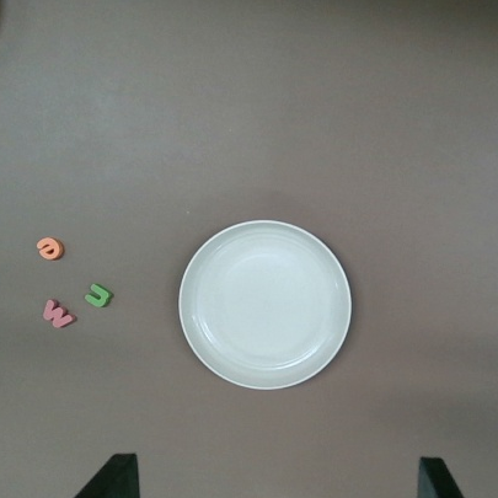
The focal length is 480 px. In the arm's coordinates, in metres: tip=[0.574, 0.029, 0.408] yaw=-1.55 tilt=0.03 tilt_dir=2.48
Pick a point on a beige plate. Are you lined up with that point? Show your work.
Beige plate: at (264, 306)
Going straight down, the gripper lands at: (308, 297)
Offset right in the image ≈ -0.051 m
Offset up in the image ≈ -0.010 m
Image right, in the arm's axes = (cos(yaw), sin(yaw)) = (cos(-1.55), sin(-1.55)) = (0.021, -1.000)
Image up, in the arm's axes = (-sin(yaw), cos(yaw)) = (1.000, 0.021)
Move = offset right · image right + offset up · image up = -0.051 · (0.021, -1.000) + (-0.010) · (1.000, 0.021) = (-0.011, 0.051) m
New position = tip + move = (0.574, 0.029) + (-0.011, 0.051) = (0.563, 0.080) m
Length of the move = √((-0.011)² + 0.051²) = 0.052 m
Lined up (within 0.02 m)? 0.052 ≥ 0.02, so no
